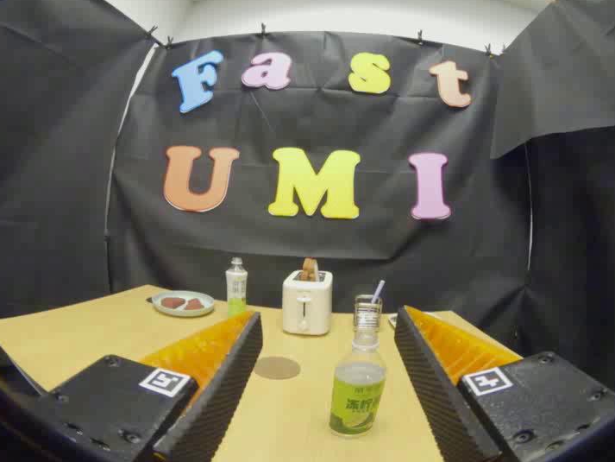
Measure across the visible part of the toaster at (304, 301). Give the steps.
Actual size ≈ 12.0 cm
Edges: (282, 301), (332, 303)
Size in the image = √((332 - 282)² + (303 - 301)²) = 50 px
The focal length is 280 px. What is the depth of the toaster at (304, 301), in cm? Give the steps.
Distance from the camera = focal length · actual size / size in the image = 280 · 12.0 / 50 = 67.2 cm
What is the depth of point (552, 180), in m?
0.80
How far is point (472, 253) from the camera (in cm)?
93.4
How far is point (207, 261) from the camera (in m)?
0.95
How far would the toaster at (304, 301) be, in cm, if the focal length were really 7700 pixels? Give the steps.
Distance from the camera = focal length · actual size / size in the image = 7700 · 12.0 / 50 = 1848.0 cm
